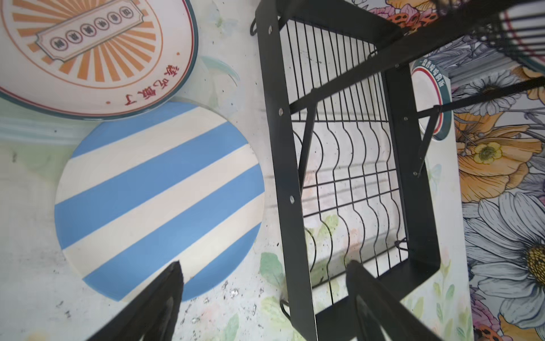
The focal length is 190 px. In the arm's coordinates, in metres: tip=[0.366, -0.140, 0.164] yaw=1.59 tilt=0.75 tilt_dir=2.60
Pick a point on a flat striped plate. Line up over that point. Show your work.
Flat striped plate: at (159, 200)
Spot straight below the gripper: (208, 229)
Gap right in the picture ≈ -0.052 m
Gap up in the picture ≈ 0.032 m
Picture right, in the arm's axes = (cos(yaw), sin(yaw)) = (cos(1.59), sin(1.59)) = (-0.019, 1.000)
Picture up, in the arm's axes = (-sin(yaw), cos(yaw)) = (-1.000, -0.019)
Move = gap right * picture right + gap up * picture up = -0.052 * (-0.019, 1.000) + 0.032 * (-1.000, -0.019) = (-0.031, -0.053) m
Target = tip + move = (0.366, -0.140) + (-0.031, -0.053) = (0.335, -0.193) m
Distance to move = sqrt((-0.031)^2 + (-0.053)^2) = 0.061 m
Lined up already (within 0.02 m)? 0.061 >= 0.02, so no
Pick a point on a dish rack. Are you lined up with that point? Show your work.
Dish rack: at (281, 148)
Spot straight below the gripper: (208, 229)
Gap right in the picture ≈ 0.072 m
Gap up in the picture ≈ 0.088 m
Picture right, in the arm's axes = (cos(yaw), sin(yaw)) = (cos(1.59), sin(1.59)) = (-0.019, 1.000)
Picture up, in the arm's axes = (-sin(yaw), cos(yaw)) = (-1.000, -0.019)
Move = gap right * picture right + gap up * picture up = 0.072 * (-0.019, 1.000) + 0.088 * (-1.000, -0.019) = (-0.089, 0.070) m
Target = tip + move = (0.366, -0.140) + (-0.089, 0.070) = (0.277, -0.070) m
Distance to move = sqrt((-0.089)^2 + 0.070^2) = 0.113 m
Lined up (within 0.02 m)? 0.113 >= 0.02, so no
